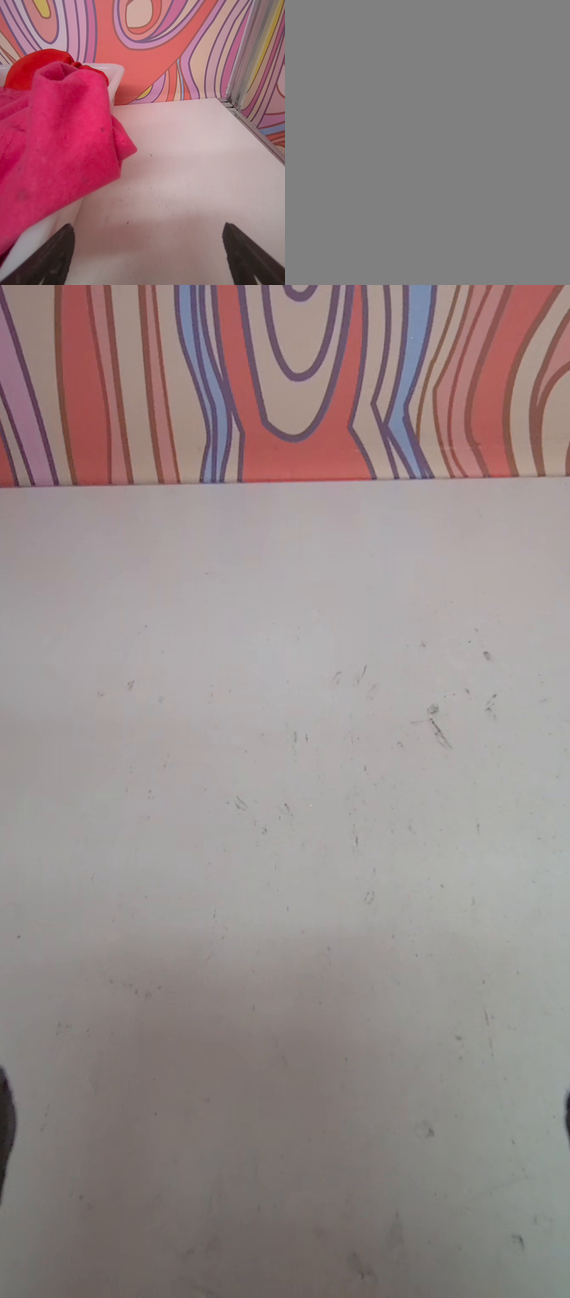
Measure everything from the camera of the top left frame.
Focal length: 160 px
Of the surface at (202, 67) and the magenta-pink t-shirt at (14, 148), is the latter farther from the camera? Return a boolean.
False
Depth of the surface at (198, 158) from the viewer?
Depth: 10.2 inches.
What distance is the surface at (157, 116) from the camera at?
Close to 14.3 inches.
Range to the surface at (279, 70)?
Roughly 12.4 inches.
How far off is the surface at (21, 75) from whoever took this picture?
Looks like 9.7 inches.
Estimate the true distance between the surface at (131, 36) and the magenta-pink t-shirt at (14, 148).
Estimated: 13.1 inches.
